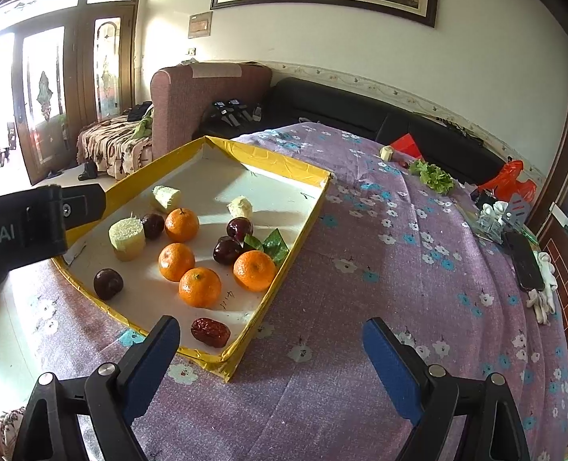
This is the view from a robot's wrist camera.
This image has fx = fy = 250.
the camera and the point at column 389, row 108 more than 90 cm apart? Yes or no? yes
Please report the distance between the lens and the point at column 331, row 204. The depth of the point at column 331, row 204 is 37.2 cm.
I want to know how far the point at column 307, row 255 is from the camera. From where the picture was taken, the point at column 307, row 255 is about 27.4 cm away.
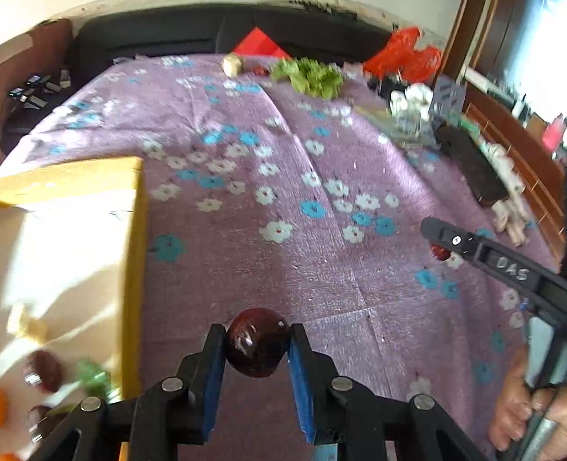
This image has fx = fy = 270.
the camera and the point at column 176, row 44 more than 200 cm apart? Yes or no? no
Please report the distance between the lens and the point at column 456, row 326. The depth of the point at column 456, row 326 is 19.5 cm.
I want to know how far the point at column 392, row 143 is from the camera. From where the picture was taken, the point at column 392, row 143 is about 33.4 cm away.
